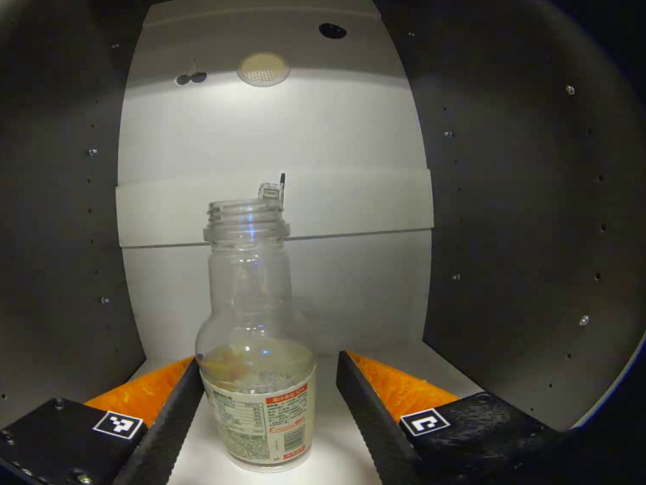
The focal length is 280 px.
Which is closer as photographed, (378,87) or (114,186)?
(114,186)

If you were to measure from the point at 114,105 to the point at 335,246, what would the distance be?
296mm

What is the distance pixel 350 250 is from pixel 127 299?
24.0 centimetres

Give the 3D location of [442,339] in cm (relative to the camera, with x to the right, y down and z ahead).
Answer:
(14.1, 12.4, 27.6)

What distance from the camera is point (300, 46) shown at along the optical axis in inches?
9.62

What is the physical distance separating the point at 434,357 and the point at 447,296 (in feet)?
0.273

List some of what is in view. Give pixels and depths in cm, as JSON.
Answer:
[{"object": "bottle", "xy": [255, 338], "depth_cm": 10.8}]

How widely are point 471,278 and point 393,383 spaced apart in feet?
0.564

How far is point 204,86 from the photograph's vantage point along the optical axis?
0.230 metres

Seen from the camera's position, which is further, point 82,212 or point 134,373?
point 134,373

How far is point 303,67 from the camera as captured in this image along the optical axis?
9.72 inches

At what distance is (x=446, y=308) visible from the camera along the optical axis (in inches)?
10.79

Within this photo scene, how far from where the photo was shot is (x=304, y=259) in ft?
0.853

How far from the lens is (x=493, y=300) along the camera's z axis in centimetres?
20.6

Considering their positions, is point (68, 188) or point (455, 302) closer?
point (68, 188)

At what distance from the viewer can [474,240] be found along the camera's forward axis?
231 millimetres

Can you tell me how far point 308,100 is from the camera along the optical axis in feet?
0.823

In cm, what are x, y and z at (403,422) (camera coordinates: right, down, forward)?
(3.1, 7.0, 7.3)
